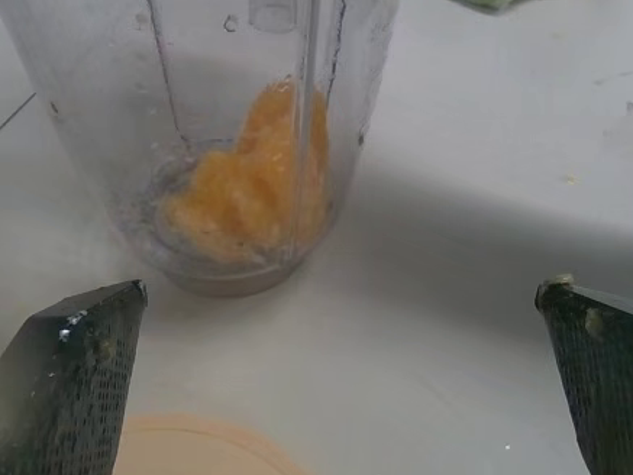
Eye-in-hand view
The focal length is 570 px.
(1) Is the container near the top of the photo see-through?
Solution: Yes, the container is see-through.
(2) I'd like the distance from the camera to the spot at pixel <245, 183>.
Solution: 181 millimetres
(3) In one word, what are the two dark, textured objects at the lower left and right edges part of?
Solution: Gripper
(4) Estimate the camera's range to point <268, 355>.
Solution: 221 millimetres
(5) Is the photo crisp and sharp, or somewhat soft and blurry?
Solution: The photo is somewhat soft and blurry.
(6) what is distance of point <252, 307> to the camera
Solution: 236 millimetres
